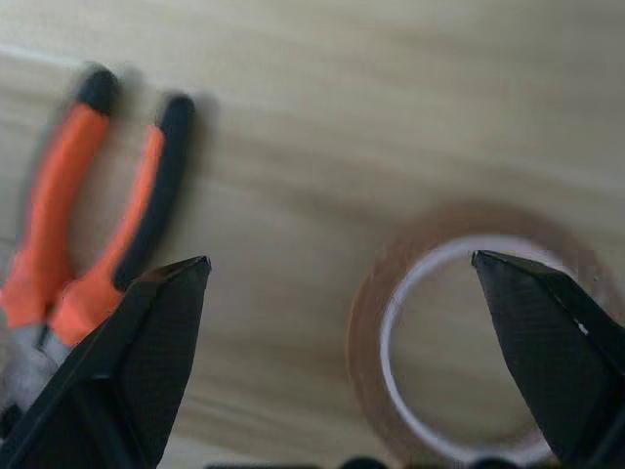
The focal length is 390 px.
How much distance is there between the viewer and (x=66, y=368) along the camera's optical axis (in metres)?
0.061

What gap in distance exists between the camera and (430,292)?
147mm

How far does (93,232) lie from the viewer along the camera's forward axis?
15.0 cm

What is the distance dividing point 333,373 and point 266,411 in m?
0.030

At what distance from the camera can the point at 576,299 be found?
0.072 meters

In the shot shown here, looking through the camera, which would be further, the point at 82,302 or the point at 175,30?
the point at 175,30

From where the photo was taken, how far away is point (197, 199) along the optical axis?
0.497 feet

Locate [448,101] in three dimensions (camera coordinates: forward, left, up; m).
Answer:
(0.155, -0.057, 0.054)

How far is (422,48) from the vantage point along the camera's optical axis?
156mm

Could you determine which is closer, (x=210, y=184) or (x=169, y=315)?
(x=169, y=315)

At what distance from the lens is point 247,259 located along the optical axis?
0.491 feet

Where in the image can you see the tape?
(469, 342)

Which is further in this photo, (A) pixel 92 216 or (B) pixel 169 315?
(A) pixel 92 216

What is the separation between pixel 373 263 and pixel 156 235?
0.083 m

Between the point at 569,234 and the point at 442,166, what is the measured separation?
0.185 ft

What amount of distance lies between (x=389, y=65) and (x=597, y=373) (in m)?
0.132

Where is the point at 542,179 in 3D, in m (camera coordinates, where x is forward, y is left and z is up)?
(0.153, -0.094, 0.022)

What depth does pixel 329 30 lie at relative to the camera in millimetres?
157
